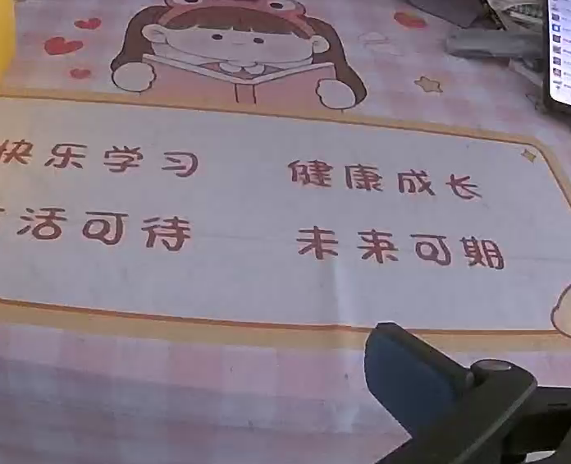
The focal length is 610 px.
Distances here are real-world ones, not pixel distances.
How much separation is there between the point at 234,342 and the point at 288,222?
0.306ft

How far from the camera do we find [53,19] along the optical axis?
50.8 centimetres

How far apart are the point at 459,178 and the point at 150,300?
0.239 m

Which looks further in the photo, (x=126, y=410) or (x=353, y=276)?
(x=353, y=276)

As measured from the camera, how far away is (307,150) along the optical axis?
420 mm

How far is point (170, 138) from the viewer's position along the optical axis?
404 mm

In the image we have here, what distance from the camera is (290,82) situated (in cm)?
48.3

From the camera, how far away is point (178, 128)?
0.414 meters

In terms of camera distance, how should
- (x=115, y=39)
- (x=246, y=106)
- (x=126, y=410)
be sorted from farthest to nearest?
1. (x=115, y=39)
2. (x=246, y=106)
3. (x=126, y=410)

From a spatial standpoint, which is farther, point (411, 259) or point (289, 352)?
point (411, 259)

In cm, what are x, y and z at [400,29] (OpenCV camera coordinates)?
(12.2, -20.1, 59.2)

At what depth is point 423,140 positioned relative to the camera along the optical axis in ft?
1.491

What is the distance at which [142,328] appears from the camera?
295mm

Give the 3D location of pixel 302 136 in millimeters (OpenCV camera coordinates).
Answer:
(12, -67, 430)

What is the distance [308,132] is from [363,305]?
155mm

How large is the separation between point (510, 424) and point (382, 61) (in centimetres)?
49.7

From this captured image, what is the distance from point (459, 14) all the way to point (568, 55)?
165mm

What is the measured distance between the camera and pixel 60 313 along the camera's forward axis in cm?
29.1

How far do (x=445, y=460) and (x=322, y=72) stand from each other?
1.517 ft

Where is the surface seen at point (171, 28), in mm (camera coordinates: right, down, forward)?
(-100, -183, 521)

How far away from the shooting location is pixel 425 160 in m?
0.436

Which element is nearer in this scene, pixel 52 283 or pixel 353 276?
pixel 52 283

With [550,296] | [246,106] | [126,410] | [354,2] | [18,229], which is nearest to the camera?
[126,410]
